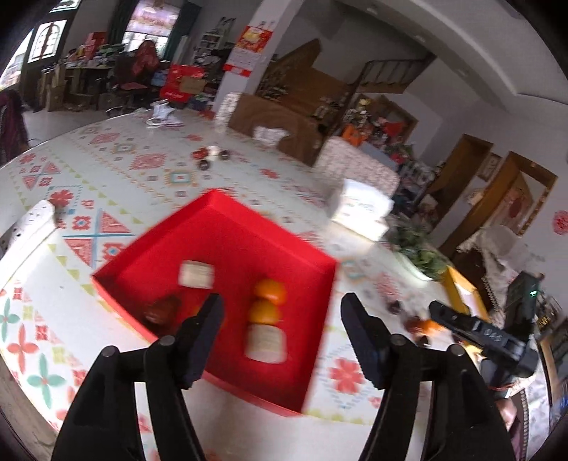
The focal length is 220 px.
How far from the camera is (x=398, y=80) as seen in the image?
3248mm

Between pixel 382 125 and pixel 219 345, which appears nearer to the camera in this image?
pixel 219 345

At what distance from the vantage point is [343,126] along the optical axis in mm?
2370

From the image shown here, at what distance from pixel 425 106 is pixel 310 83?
2584 mm

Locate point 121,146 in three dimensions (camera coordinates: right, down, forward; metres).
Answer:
(-0.365, -0.210, 0.362)

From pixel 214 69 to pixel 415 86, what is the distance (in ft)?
12.914

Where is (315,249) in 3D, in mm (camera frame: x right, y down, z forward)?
(49, 16, 325)

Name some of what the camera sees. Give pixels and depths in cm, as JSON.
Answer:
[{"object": "dark fruit", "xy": [163, 309], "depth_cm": 17.3}, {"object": "oranges", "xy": [272, 291], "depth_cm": 23.9}, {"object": "red box", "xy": [305, 369], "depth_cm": 19.7}]

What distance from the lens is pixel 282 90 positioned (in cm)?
307.3

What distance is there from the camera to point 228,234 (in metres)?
0.313

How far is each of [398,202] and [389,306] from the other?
3.866 metres

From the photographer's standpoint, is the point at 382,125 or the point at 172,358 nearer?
the point at 172,358

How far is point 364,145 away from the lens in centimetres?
255.3

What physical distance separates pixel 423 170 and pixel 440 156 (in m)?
0.601

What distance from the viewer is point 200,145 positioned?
1.658 feet

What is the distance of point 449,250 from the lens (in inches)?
89.59

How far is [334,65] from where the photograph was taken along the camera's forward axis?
3439 mm

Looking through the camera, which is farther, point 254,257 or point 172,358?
point 254,257
